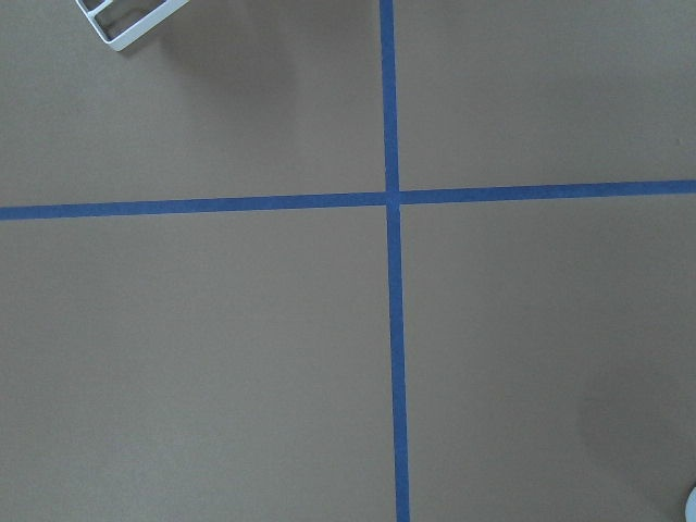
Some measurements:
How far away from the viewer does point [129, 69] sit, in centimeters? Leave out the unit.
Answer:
38.2
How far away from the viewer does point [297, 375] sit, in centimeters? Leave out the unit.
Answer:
37.9
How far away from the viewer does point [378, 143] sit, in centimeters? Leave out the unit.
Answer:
37.3
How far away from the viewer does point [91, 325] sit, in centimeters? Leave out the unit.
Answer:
38.8
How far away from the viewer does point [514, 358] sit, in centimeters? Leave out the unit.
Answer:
36.9
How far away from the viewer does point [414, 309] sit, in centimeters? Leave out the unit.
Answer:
37.3
